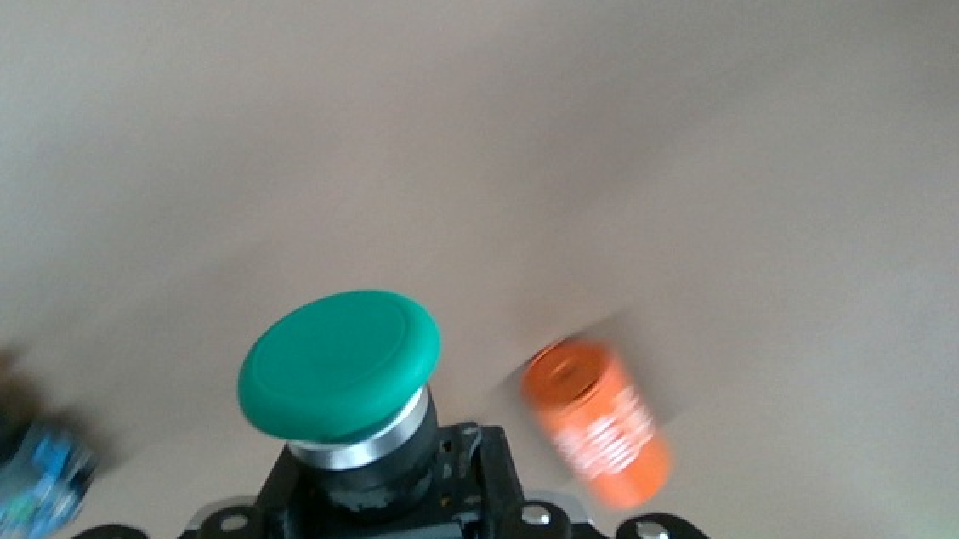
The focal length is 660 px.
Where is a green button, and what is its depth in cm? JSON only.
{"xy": [346, 359], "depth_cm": 12.7}
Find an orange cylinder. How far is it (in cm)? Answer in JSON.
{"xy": [580, 393], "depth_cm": 30.0}
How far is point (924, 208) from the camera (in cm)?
34.1
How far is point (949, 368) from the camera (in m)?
0.39
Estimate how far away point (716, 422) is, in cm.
37.3
